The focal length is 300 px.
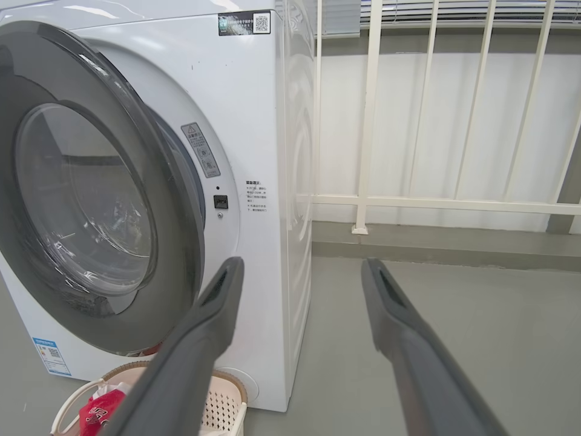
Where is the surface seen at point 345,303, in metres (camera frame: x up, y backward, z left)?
(-0.272, -0.938, -0.171)

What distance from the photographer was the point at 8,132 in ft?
1.433

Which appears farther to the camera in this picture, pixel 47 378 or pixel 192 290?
pixel 47 378

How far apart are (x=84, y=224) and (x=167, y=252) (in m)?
0.295

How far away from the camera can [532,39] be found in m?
1.043

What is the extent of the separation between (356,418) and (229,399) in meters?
0.262

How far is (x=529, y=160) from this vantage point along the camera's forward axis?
3.911 feet

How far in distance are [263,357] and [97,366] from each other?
38.5 centimetres

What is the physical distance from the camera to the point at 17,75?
14.73 inches

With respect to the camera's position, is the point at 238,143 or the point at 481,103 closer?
the point at 238,143

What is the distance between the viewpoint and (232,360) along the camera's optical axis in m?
0.542

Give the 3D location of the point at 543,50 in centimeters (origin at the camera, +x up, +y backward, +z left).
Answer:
(60.0, -101.5, -90.6)

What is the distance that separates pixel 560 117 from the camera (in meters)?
1.117

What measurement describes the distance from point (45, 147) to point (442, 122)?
124.6 cm

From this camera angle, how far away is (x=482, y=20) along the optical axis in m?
1.009

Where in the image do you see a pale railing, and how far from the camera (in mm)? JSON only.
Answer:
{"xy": [451, 203], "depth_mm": 1181}

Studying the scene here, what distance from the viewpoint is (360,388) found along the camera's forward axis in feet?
2.128

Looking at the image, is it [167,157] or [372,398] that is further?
[372,398]
